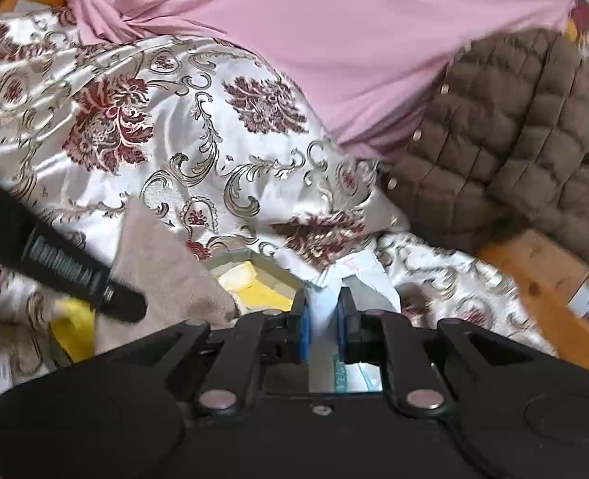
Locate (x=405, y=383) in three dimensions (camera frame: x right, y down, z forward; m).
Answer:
(0.021, 0.029, 0.063)

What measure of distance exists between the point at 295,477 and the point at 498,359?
5.7cm

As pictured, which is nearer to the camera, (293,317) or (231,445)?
(231,445)

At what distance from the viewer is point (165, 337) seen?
0.09 metres

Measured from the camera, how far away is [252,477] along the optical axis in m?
0.04

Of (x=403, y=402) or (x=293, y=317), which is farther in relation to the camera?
(x=293, y=317)

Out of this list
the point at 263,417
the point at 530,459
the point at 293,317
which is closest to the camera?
the point at 530,459

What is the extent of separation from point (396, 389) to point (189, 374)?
0.05 metres

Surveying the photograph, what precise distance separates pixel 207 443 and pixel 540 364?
0.07m

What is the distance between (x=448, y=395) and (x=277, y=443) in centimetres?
3.2

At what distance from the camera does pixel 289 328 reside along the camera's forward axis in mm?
105

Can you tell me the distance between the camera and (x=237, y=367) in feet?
0.24

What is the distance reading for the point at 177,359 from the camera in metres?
0.07

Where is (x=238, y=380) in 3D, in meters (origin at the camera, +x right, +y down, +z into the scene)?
(-0.012, 0.028, 0.067)

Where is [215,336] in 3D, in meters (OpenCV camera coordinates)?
(-0.022, 0.026, 0.092)

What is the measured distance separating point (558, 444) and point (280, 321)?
84 millimetres

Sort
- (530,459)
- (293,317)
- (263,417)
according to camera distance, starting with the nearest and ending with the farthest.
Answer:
(530,459)
(263,417)
(293,317)

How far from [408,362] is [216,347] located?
0.158ft

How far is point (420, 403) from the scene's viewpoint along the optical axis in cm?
5.5

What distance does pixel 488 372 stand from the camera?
60 millimetres

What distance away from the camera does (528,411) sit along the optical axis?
0.152ft

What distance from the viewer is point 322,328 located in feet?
0.42
